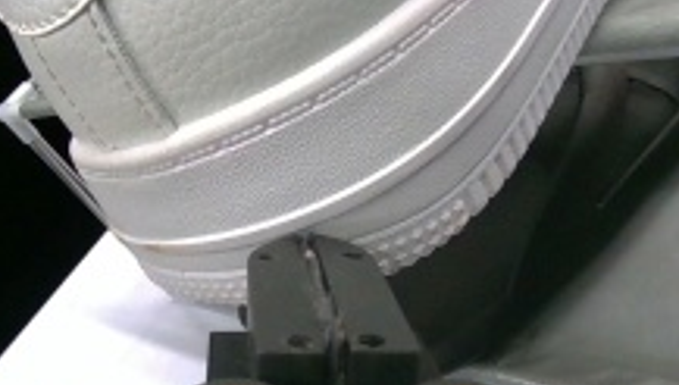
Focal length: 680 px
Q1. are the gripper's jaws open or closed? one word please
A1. closed

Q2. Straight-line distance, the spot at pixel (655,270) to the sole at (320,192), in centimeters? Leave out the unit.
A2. 26.1

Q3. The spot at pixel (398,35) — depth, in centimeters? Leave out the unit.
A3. 10.0

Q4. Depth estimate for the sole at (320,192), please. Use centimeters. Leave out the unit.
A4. 12.0

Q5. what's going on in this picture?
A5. a dark gripper is right up against the bottom edge of a pale shoe with a thick textured sole, with a white surface and a dark area around it.

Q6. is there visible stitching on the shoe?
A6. yes, there are stitched seams on it

